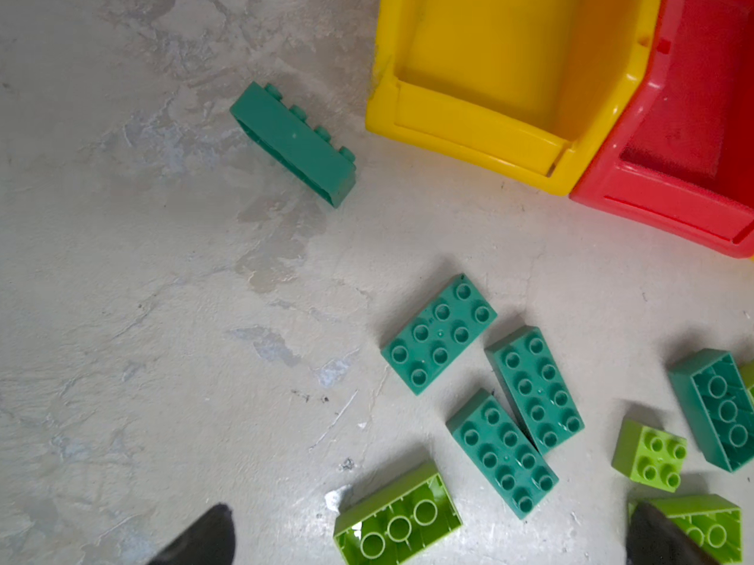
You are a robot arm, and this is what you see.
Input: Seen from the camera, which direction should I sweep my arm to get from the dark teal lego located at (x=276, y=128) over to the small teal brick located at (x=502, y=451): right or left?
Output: right
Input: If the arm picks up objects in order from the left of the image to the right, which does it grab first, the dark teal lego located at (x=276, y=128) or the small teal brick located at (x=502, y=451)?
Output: the dark teal lego
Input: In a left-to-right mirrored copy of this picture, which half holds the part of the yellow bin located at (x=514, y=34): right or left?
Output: left
